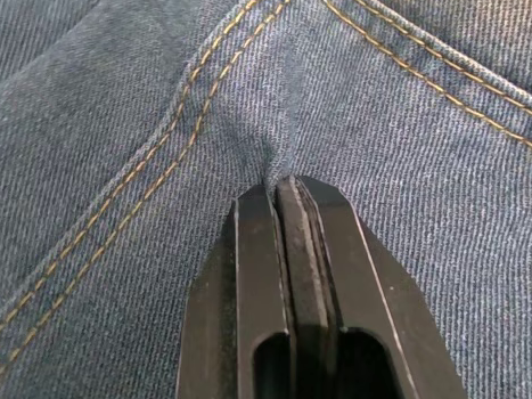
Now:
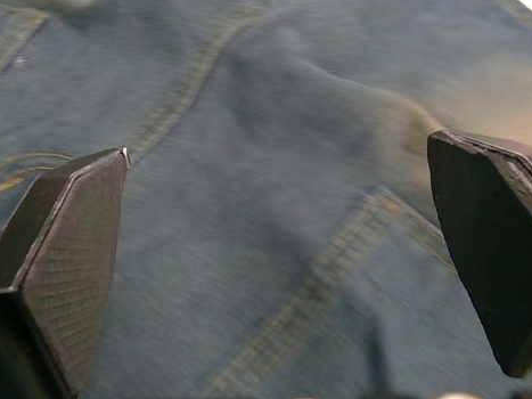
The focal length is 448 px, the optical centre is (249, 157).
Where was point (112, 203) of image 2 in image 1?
on the gripper
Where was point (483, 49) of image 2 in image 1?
out of view
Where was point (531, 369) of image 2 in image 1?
on the gripper
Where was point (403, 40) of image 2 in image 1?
out of view
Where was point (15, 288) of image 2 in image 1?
on the gripper
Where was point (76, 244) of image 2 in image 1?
on the gripper
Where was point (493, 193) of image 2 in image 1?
on the gripper
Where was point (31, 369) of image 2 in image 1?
on the gripper
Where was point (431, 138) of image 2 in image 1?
on the gripper
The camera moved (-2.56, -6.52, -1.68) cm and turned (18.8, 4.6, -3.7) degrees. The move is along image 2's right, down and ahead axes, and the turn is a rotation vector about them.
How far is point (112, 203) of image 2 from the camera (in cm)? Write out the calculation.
Match in image 1: it moves with the camera, so can't triangulate
Estimated depth ≈ 9.5 cm
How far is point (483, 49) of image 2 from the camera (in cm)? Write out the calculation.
Match in image 1: out of view, so can't triangulate
Estimated depth ≈ 26.8 cm
